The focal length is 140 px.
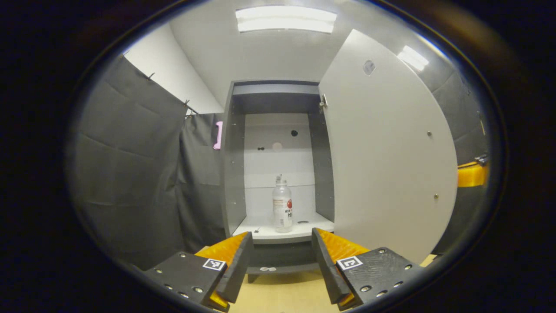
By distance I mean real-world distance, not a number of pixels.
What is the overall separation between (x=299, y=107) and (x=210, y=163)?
2.940 ft

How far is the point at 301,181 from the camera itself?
0.693m

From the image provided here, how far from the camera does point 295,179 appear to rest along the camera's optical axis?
2.272 feet

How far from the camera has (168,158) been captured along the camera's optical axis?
895mm

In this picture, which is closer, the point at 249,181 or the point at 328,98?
the point at 328,98

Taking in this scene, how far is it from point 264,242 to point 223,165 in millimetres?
315

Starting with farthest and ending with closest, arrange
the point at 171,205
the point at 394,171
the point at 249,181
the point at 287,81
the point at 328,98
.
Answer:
the point at 171,205 > the point at 249,181 > the point at 287,81 > the point at 328,98 > the point at 394,171

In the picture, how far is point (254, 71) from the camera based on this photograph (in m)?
2.029

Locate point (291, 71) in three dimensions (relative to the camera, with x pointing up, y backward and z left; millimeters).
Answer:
(1779, -2077, -258)

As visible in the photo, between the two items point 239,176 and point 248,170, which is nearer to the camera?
point 239,176

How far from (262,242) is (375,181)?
39.4 cm

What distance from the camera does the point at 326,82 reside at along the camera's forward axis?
41.6 cm

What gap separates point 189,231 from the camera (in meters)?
0.819

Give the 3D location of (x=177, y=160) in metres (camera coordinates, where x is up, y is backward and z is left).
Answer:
(-0.025, -1.011, 0.891)

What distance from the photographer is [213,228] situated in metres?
0.879

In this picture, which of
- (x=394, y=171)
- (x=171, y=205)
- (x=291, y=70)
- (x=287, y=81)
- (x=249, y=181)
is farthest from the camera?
(x=291, y=70)

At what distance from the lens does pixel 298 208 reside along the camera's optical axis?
2.172 feet

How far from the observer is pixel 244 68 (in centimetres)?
191.8

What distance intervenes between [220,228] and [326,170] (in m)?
0.931

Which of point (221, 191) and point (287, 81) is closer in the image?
point (221, 191)

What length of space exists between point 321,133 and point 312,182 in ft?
0.976

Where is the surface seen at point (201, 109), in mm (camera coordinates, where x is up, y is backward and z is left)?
(1003, -2147, 1388)

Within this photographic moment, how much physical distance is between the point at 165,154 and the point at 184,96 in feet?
4.376
